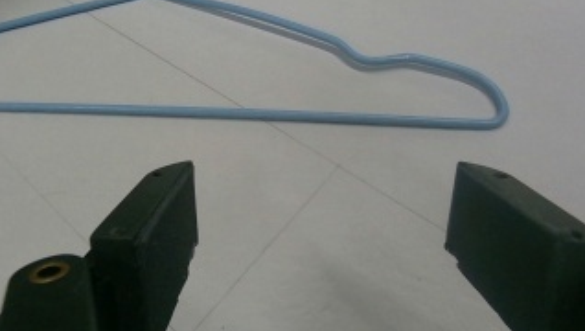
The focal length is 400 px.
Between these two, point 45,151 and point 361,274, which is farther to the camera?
point 45,151

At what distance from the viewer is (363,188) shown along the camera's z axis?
16.8 centimetres

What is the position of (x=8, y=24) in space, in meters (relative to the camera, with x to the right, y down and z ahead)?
(-0.175, -0.086, 0.242)

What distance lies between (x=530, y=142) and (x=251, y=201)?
123 millimetres

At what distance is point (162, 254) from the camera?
0.254ft

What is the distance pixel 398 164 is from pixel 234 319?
9.2 cm

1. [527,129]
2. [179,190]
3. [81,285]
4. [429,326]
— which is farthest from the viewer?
[527,129]

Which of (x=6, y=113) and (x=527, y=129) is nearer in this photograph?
(x=527, y=129)

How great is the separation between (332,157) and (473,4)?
0.130 meters

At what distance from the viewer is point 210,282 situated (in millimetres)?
151

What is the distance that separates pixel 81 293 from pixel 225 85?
0.516 feet

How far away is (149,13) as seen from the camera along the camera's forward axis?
0.243 m

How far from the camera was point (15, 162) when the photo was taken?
188 mm

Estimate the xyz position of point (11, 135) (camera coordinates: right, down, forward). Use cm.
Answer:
(-14.1, -1.5, 19.8)

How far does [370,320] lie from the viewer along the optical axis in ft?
0.456

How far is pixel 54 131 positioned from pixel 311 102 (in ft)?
0.424

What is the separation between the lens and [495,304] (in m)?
0.082

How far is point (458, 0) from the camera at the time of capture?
229 mm

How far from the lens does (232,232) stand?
6.35 inches

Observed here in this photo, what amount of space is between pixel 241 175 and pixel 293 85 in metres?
0.057

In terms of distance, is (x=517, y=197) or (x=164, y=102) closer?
(x=517, y=197)

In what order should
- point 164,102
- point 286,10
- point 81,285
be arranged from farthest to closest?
point 286,10
point 164,102
point 81,285

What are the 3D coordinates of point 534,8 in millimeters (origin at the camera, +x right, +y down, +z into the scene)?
(133, -86, 221)
